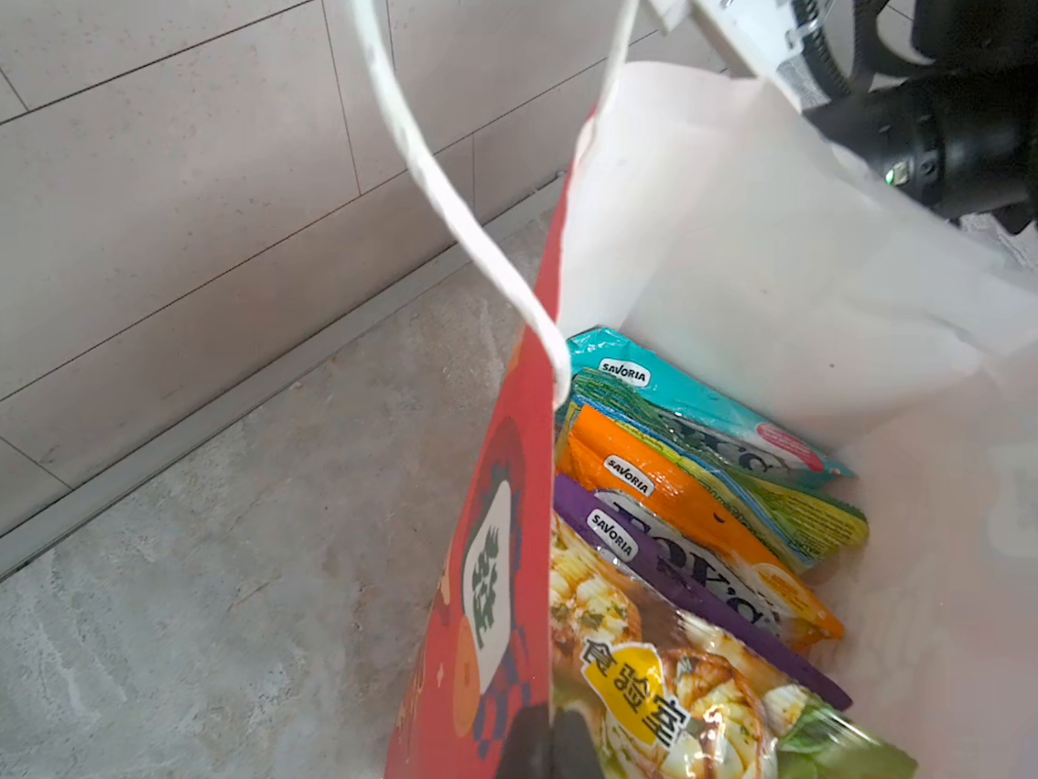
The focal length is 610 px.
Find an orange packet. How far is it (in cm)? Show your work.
Pixel: (609, 458)
Endpoints: (675, 566), (723, 501)
Apparent span = sqrt((723 - 675)^2 + (566 - 501)^2) = 81 px
Actual span: about 3.5 cm
Distance from the camera = focal length * actual span / apparent span = 610 * 3.5 / 81 = 26.4 cm
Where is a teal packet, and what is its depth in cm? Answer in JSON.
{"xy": [719, 427], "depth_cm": 31.2}
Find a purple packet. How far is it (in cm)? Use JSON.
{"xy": [602, 526], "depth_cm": 25.9}
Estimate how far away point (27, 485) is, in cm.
35.9
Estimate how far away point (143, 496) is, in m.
0.364
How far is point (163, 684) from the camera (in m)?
0.320
